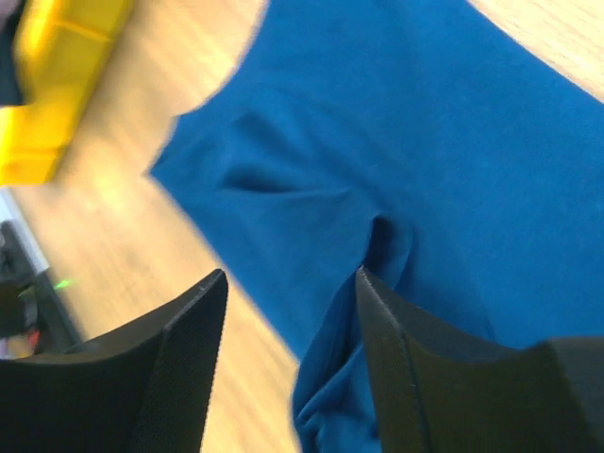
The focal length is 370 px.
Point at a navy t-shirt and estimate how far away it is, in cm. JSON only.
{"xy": [387, 136], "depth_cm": 19.4}
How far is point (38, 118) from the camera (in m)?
0.31
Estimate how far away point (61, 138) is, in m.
0.34
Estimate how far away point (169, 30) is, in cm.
27.8
